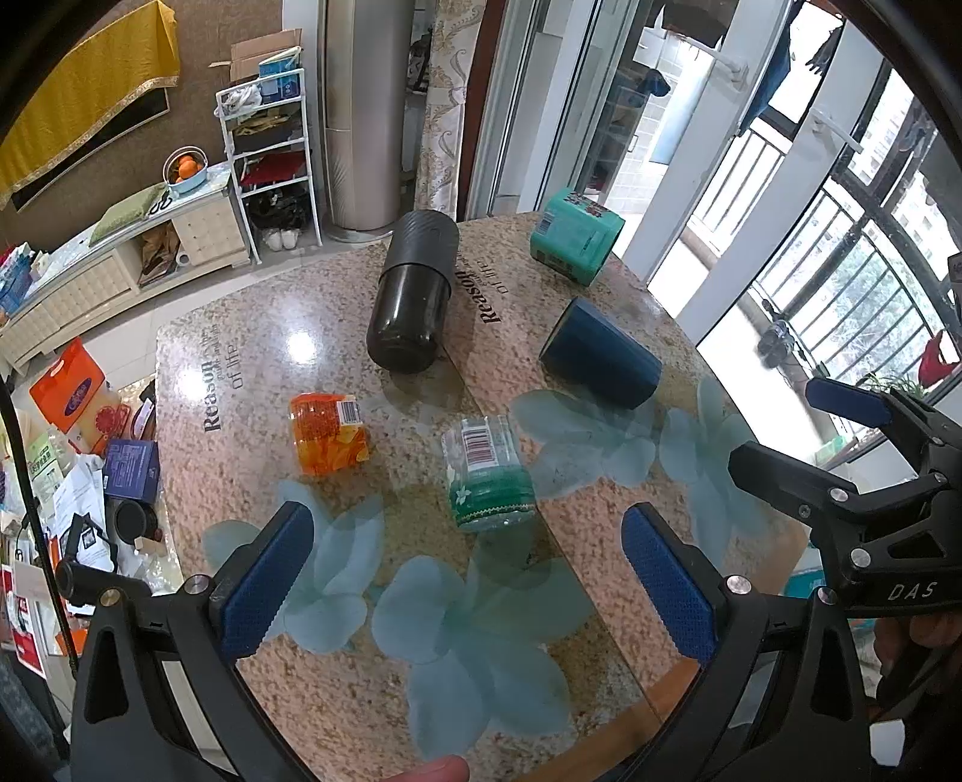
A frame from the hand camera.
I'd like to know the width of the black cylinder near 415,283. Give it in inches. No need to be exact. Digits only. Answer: 3
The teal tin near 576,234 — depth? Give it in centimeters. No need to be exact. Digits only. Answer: 39
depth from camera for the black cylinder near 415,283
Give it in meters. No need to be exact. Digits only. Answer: 0.32
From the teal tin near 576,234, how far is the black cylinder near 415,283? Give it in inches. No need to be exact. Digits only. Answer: 8
